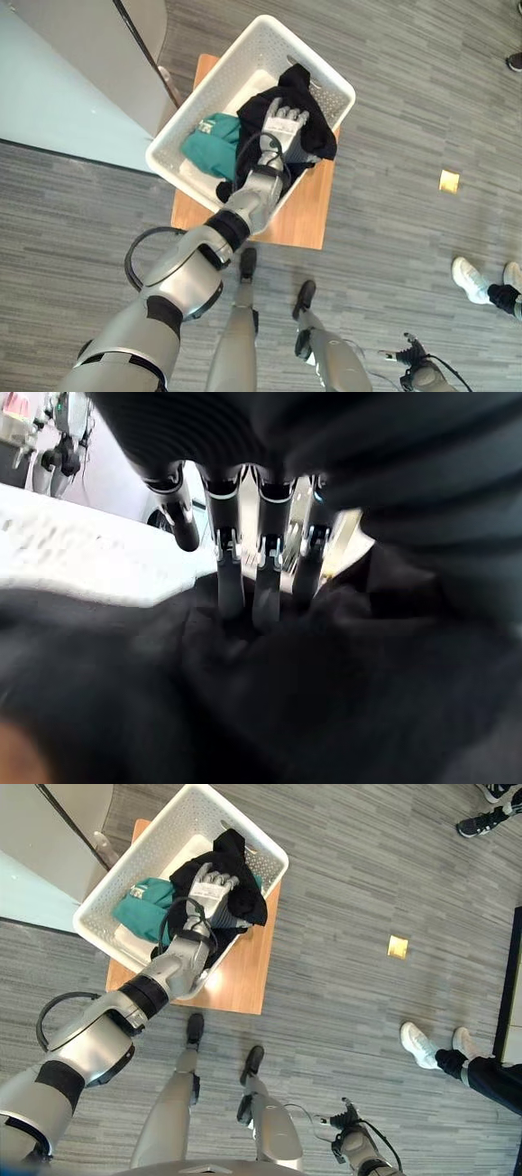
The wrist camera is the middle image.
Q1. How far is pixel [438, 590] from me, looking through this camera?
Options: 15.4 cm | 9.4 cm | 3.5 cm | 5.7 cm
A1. 9.4 cm

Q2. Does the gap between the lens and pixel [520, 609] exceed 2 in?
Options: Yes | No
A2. Yes

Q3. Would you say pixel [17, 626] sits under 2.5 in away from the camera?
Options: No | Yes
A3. No

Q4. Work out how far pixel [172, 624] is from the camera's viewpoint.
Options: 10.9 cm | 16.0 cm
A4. 10.9 cm

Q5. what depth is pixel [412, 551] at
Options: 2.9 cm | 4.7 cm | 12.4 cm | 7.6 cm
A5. 7.6 cm

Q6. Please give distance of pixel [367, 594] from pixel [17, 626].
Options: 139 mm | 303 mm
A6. 139 mm

